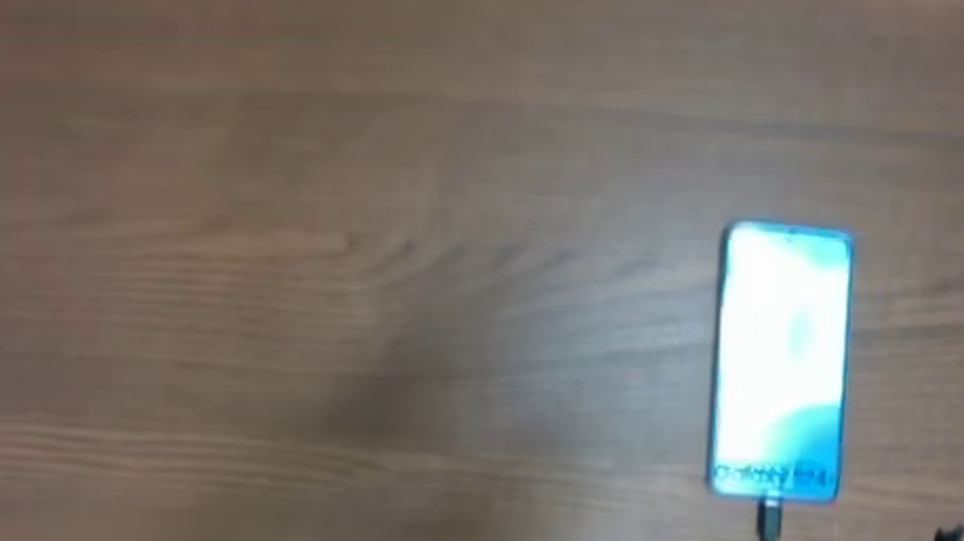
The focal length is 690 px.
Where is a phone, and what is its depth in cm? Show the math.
Pixel: (786, 293)
Endpoints: (772, 500), (789, 227)
Size in pixels = sqrt((789 - 772)**2 + (500 - 227)**2) = 274 px
Real size ~ 16.0 cm
Depth = focal length * real size / size in pixels = 690 * 16.0 / 274 = 40.3 cm
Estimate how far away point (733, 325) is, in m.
0.400
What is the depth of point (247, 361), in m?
0.397
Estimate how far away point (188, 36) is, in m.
0.409
